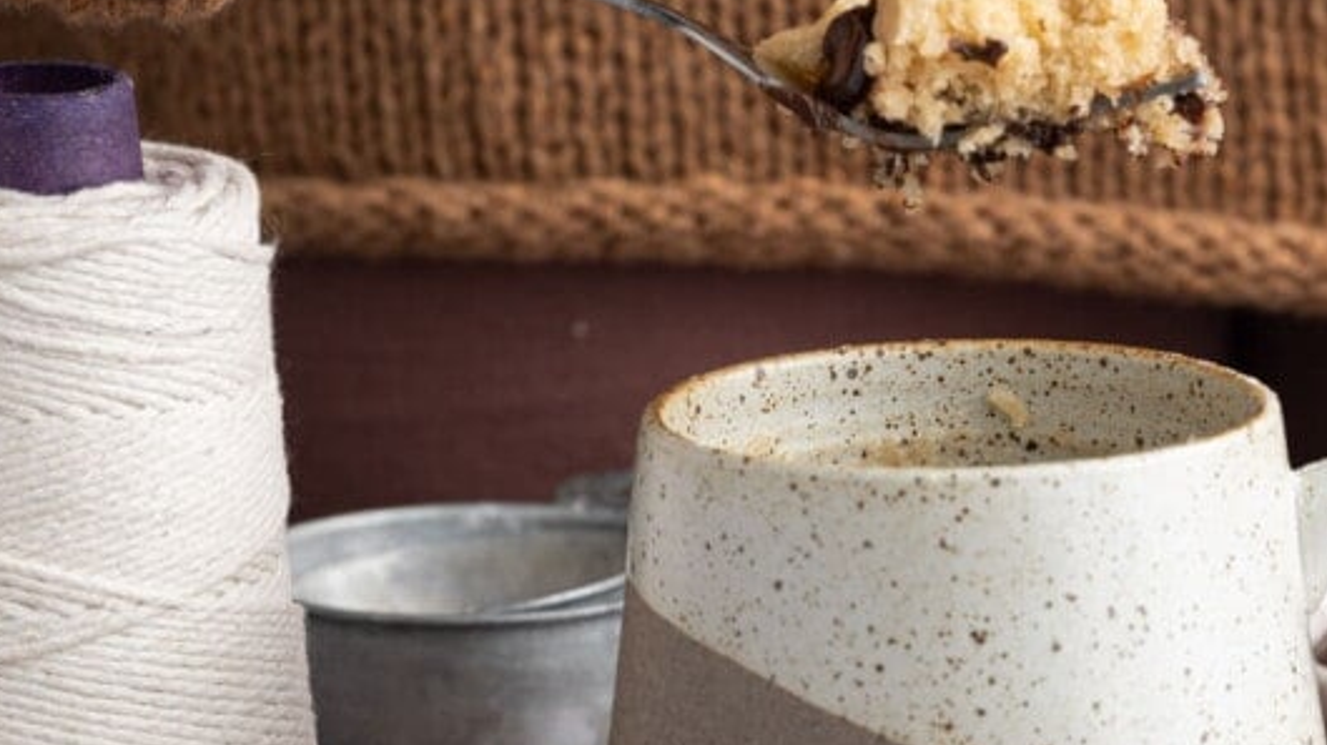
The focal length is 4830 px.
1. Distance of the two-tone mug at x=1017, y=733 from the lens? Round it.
about 58 cm
